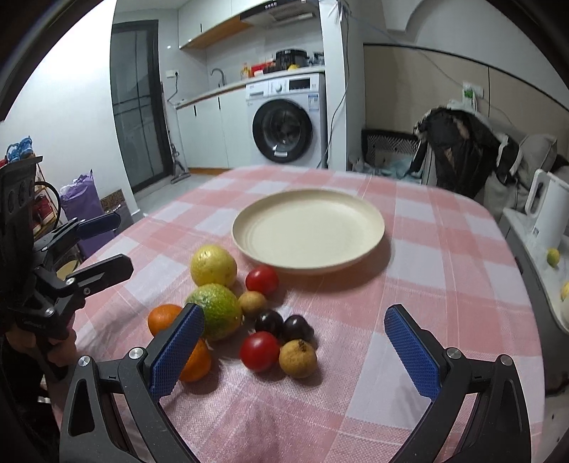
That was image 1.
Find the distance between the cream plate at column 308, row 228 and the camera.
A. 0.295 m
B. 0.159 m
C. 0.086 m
A. 0.295 m
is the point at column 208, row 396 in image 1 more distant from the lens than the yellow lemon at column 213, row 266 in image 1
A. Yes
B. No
B. No
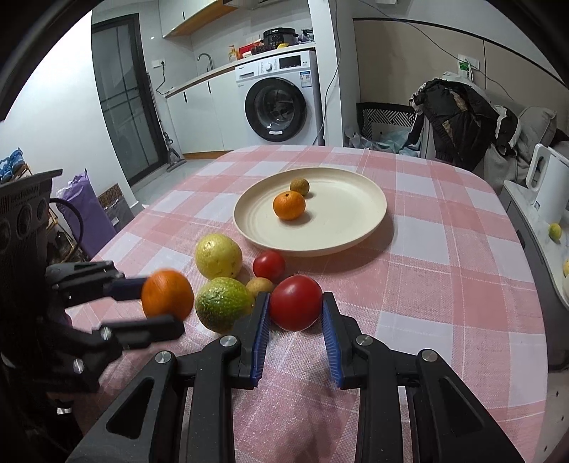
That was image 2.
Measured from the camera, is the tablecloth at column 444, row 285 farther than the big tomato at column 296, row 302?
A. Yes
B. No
A. Yes
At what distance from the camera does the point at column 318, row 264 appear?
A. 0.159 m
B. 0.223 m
B. 0.223 m
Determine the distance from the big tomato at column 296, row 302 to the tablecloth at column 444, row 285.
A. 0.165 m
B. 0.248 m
A. 0.165 m
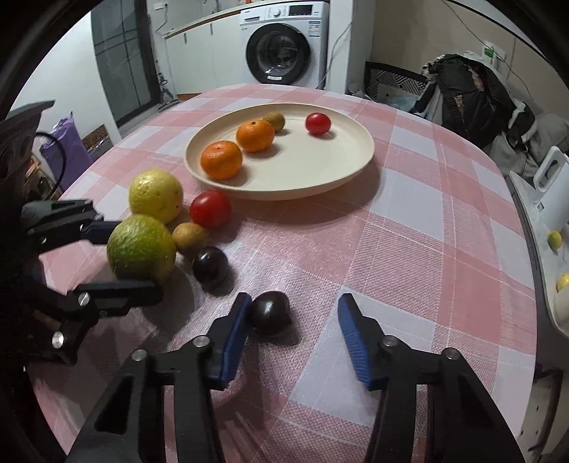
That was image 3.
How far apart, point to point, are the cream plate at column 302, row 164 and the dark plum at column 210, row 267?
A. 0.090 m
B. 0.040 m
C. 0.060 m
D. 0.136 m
D. 0.136 m
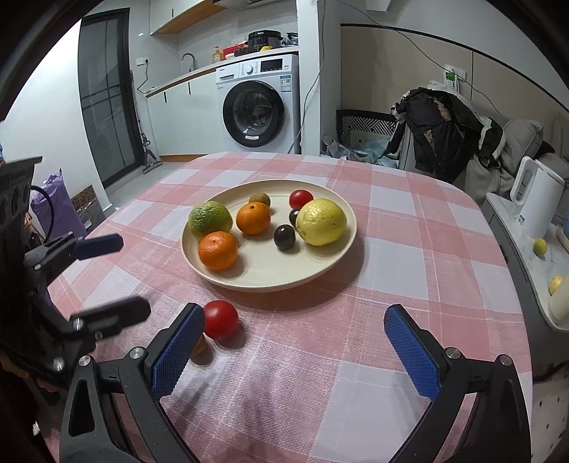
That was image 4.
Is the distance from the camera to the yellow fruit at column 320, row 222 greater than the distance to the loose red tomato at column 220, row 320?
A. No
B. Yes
B. Yes
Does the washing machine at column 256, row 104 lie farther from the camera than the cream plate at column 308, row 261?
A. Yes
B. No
A. Yes
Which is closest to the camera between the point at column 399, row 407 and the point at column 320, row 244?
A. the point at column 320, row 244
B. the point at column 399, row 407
B. the point at column 399, row 407
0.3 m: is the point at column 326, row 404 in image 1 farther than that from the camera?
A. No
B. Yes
A. No
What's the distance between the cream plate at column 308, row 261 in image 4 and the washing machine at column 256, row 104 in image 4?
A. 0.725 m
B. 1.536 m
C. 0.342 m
B. 1.536 m
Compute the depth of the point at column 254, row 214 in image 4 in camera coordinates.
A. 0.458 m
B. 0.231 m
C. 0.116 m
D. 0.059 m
B. 0.231 m
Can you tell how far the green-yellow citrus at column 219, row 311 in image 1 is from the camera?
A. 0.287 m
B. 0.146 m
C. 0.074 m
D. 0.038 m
B. 0.146 m
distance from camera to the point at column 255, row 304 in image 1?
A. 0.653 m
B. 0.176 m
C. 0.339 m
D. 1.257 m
B. 0.176 m
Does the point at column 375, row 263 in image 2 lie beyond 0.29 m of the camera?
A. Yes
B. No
B. No
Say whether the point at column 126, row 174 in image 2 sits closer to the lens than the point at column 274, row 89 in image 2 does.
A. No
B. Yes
A. No
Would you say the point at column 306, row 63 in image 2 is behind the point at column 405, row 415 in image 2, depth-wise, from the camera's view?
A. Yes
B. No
A. Yes
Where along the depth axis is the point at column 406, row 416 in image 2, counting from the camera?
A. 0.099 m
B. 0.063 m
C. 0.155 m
A. 0.099 m
